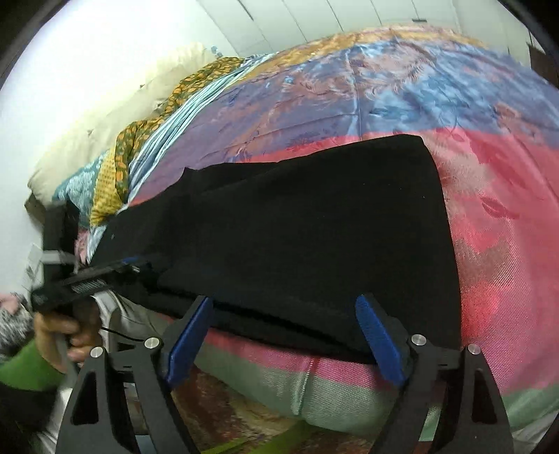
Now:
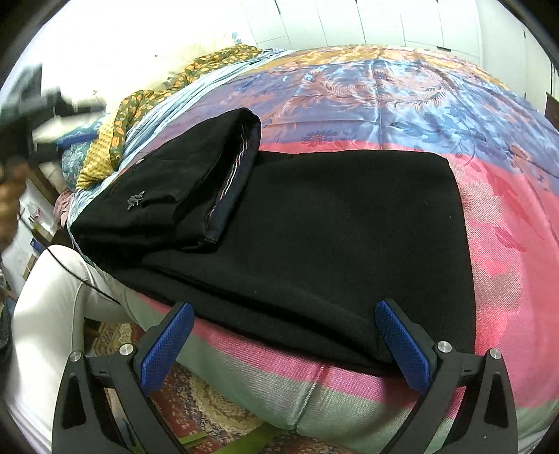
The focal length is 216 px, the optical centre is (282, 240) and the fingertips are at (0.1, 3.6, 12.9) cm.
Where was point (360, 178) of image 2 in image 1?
[338, 174]
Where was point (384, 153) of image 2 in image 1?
[357, 145]
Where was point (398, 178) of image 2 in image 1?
[373, 166]
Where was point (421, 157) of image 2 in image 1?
[392, 141]
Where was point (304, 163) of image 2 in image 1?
[286, 169]
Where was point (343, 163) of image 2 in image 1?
[318, 163]
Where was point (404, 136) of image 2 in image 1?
[383, 122]
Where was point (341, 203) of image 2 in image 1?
[319, 203]
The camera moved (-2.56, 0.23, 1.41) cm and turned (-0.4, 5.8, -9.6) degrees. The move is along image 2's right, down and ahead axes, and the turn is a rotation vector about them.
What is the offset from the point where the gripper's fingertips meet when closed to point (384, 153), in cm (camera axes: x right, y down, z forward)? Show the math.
In image 1: (357, 145)
Lens distortion: too large to triangulate
Estimated depth ~ 15.0 cm
Right of the camera ~ 8.2 cm
Down from the camera ~ -7.0 cm
From the fingertips = (right, down, depth) - fingertips = (8.2, -7.0, 15.0) - (0.1, 3.6, 12.9) = (8.1, -10.6, 2.1) cm
Would closing now pinch that exact spot? no
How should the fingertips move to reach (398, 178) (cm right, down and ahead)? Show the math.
In image 1: (373, 166)
Lens distortion: too large to triangulate
Estimated depth ~ 13.9 cm
Right of the camera ~ 8.6 cm
Down from the camera ~ -4.6 cm
From the fingertips = (right, down, depth) - fingertips = (8.6, -4.6, 13.9) - (0.1, 3.6, 12.9) = (8.5, -8.2, 1.0) cm
Would closing now pinch that exact spot? no
